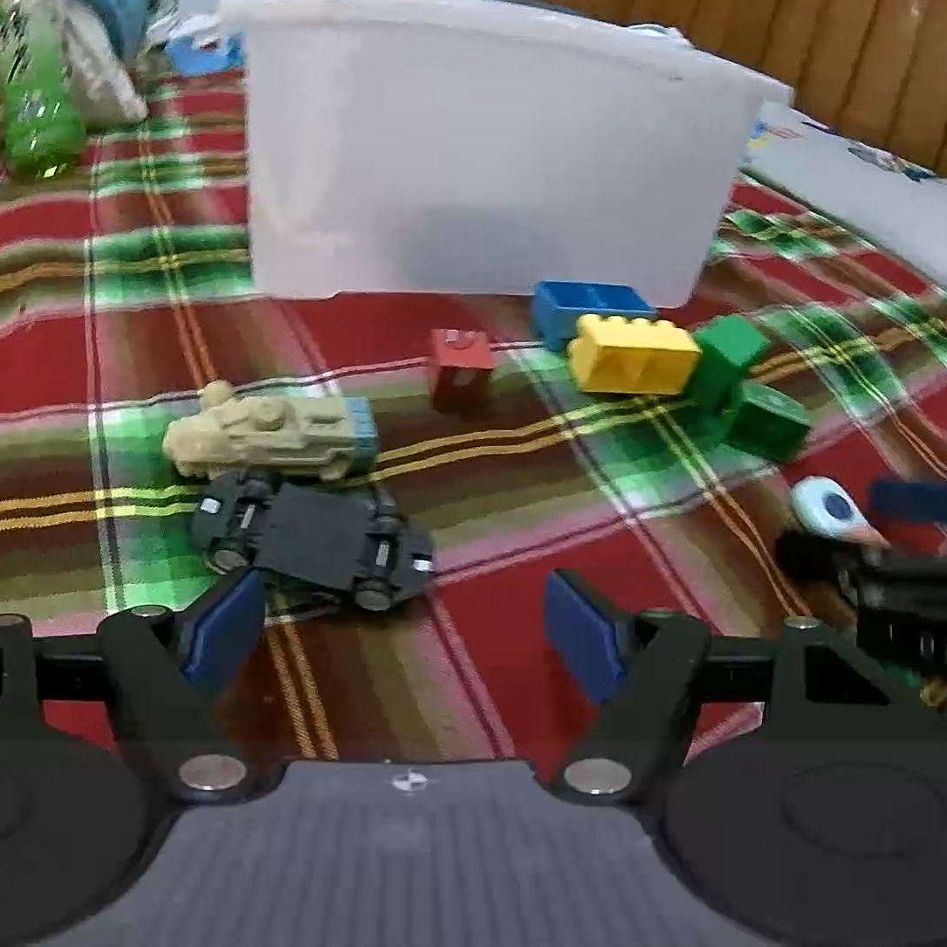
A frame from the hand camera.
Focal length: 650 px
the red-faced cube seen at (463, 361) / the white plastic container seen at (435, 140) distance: 9.9 cm
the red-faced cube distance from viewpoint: 22.2 cm
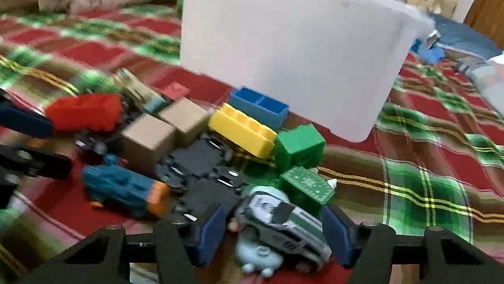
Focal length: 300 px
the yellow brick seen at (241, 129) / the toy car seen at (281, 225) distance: 8.7 cm
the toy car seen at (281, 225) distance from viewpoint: 15.8 cm
